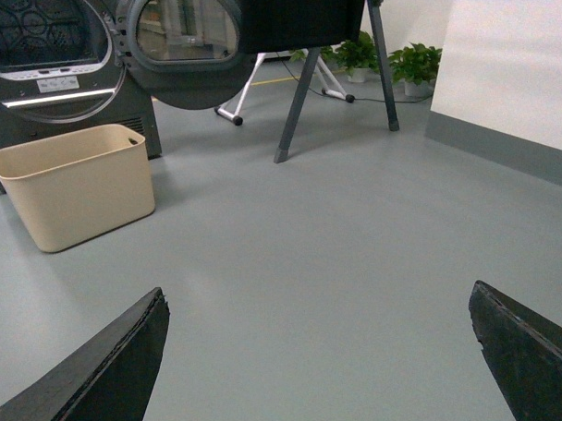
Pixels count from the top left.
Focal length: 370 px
Could you check if the point at (44,195) is closer to the camera than 52 centimetres? -> no
Could you check if the point at (63,235) is closer to the camera than 200 centimetres? -> yes
Could you check if the point at (96,365) is closer to the camera than 20 centimetres? -> yes
Could you check if the point at (57,369) is closer to the camera than 2.9 centimetres? -> no
